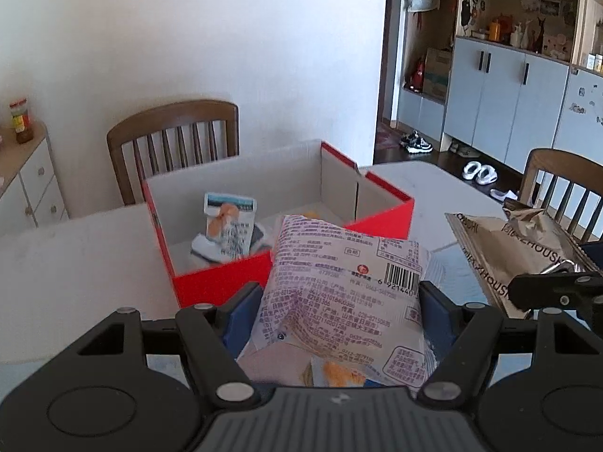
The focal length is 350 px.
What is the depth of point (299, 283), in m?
0.13
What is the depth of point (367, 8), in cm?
121.0
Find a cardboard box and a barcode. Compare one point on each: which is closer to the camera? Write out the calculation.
Cardboard box: pixel (438, 61), depth: about 263.1 cm
Barcode: pixel (401, 277), depth: about 13.8 cm
Depths: 13.8 < 263.1
Answer: barcode
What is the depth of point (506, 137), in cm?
222.7
